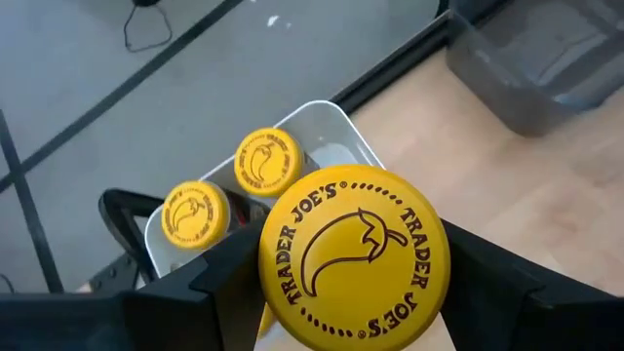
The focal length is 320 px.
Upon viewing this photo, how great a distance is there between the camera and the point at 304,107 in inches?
9.83

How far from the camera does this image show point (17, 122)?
1.670 metres

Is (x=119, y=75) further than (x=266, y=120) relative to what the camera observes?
Yes

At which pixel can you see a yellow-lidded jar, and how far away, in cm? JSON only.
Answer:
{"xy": [353, 255], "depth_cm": 7.5}

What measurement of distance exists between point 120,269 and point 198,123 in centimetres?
115.7

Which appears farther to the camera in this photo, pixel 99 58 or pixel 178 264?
pixel 99 58

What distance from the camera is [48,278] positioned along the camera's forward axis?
141.6 cm

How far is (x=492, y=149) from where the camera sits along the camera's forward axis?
0.289 m

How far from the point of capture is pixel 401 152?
308 mm

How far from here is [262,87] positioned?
1.344 m

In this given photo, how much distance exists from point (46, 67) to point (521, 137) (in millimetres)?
2246

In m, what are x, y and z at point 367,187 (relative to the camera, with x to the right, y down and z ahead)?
(0.013, 0.002, 0.079)

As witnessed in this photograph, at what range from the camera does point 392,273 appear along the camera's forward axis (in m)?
0.073

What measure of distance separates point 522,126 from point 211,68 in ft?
4.603

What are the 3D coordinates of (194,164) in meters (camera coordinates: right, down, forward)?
(-0.514, -0.062, 1.351)

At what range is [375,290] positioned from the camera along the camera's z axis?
7.3 cm

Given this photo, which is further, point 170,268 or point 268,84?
point 268,84
